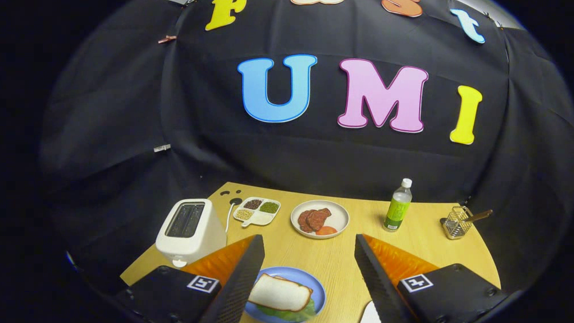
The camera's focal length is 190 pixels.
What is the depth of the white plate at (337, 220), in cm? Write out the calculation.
True size ≈ 20.1 cm
Edge pixels: (291, 219), (349, 219)
Apparent size = 349 - 291 = 58 px
Distance from the camera = focal length * true size / apparent size = 190 * 20.1 / 58 = 65.8 cm
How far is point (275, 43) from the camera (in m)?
0.59
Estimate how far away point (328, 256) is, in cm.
46.9
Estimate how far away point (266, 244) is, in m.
0.51
